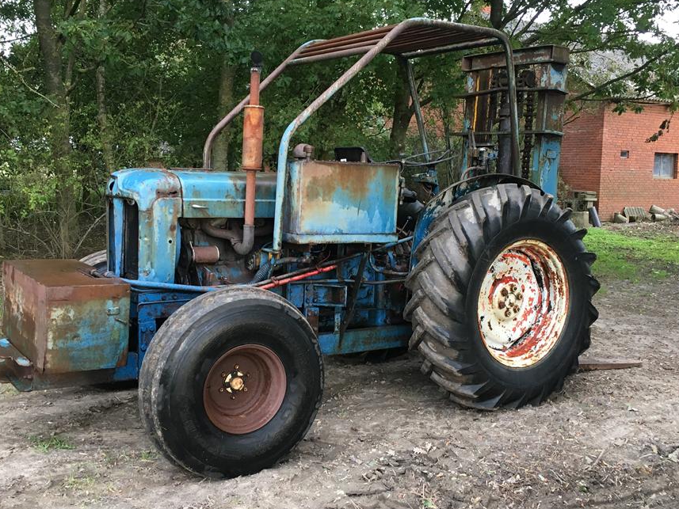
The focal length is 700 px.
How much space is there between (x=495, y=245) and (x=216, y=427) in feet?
6.74

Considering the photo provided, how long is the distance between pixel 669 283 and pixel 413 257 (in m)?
6.66

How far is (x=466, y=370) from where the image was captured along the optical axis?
4.24 m

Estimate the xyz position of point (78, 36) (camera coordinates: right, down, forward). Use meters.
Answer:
(-3.18, -2.66, 8.50)

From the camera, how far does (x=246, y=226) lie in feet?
12.8

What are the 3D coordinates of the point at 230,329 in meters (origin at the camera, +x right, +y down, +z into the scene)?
(-0.53, 0.37, 3.42)

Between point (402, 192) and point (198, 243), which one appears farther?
point (402, 192)

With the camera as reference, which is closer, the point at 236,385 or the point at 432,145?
the point at 236,385

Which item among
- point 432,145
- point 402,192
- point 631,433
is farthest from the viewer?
point 432,145

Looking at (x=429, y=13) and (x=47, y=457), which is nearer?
(x=47, y=457)

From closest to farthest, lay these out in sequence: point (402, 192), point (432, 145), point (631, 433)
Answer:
point (631, 433)
point (402, 192)
point (432, 145)

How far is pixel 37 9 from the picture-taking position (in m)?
9.52

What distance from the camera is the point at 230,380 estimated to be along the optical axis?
3593 millimetres

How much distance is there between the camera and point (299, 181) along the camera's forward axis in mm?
3993

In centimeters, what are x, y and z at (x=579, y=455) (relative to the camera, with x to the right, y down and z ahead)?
(131, 110, 386)

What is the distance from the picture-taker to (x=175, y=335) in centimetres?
333

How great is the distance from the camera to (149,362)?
3307mm

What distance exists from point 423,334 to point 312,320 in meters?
0.71

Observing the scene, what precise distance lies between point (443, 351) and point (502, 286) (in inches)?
30.2

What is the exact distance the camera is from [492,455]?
381cm

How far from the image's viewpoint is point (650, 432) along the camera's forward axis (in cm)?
423

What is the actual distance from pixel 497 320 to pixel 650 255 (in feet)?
31.0

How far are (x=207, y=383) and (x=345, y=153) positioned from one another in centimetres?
200
